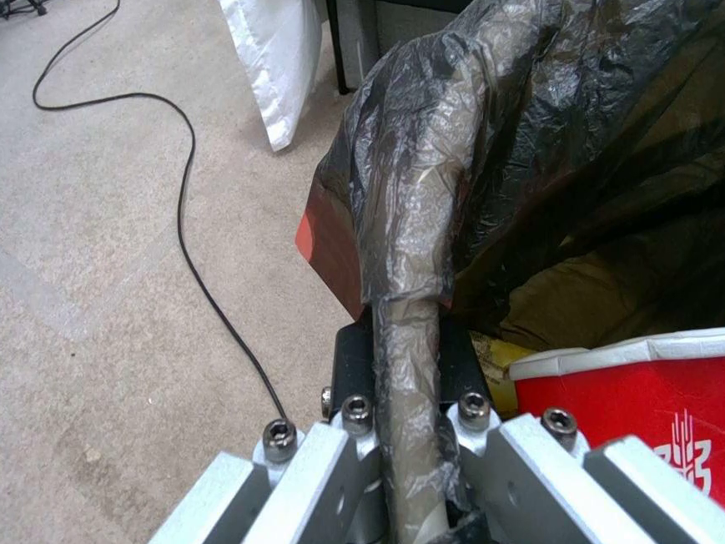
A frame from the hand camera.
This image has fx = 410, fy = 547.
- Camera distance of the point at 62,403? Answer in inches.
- 24 inches.
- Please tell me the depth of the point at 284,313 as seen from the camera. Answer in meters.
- Roughly 0.66 meters.
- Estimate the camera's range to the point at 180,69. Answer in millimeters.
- It's roughly 1145 millimeters from the lens.
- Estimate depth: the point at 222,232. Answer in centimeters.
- Roughly 77 centimeters from the viewpoint.
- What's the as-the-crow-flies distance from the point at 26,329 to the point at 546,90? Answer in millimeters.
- 862 millimeters
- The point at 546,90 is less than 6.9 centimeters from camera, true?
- No.
